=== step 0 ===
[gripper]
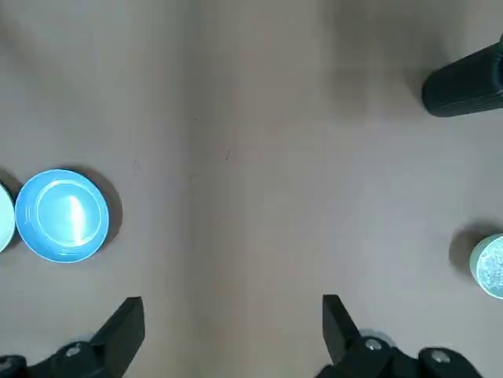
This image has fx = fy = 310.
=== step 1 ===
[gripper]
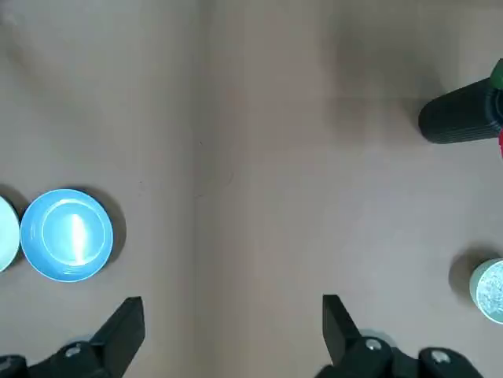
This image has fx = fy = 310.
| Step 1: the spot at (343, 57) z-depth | 62.5 cm |
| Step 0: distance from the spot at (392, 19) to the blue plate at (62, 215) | 78.5 cm |
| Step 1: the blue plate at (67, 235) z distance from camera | 66.0 cm |
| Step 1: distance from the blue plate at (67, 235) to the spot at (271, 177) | 46.2 cm |
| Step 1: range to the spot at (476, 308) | 65.2 cm |
